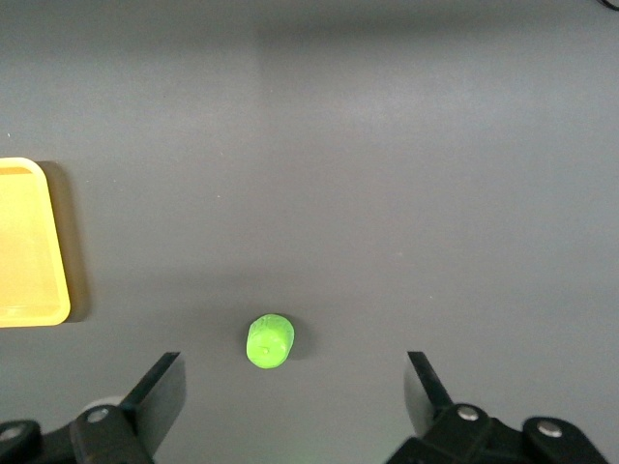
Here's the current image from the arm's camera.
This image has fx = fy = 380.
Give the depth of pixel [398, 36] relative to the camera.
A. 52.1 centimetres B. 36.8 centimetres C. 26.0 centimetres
A. 52.1 centimetres
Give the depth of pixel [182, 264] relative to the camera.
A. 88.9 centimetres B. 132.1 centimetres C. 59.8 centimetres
C. 59.8 centimetres
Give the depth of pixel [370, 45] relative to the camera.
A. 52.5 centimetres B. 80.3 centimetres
A. 52.5 centimetres
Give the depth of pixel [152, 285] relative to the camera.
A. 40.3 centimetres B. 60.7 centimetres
B. 60.7 centimetres
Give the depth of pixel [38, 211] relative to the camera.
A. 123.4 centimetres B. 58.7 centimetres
B. 58.7 centimetres
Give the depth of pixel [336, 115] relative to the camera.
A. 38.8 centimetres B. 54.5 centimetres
B. 54.5 centimetres
